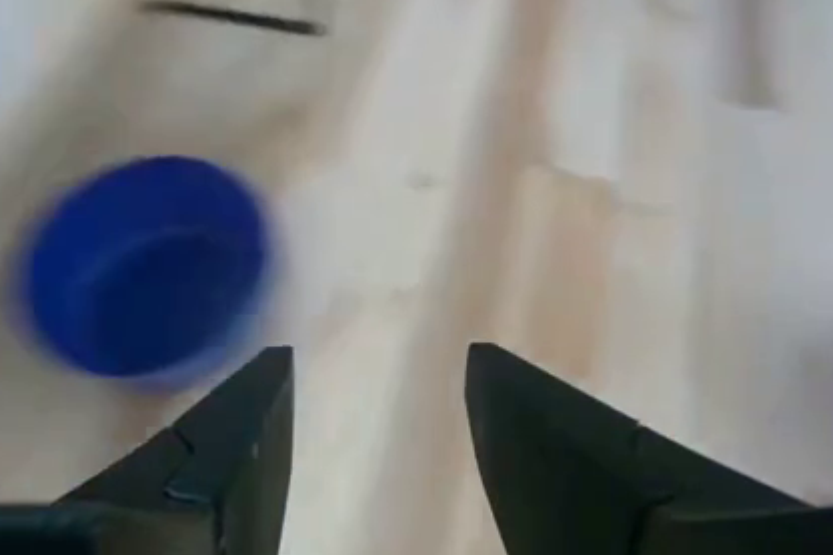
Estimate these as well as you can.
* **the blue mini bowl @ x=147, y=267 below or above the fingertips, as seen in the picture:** above
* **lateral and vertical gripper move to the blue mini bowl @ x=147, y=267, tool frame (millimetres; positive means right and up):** -108, -65
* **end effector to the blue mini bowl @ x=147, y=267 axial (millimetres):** 231
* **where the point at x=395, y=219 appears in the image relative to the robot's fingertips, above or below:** above
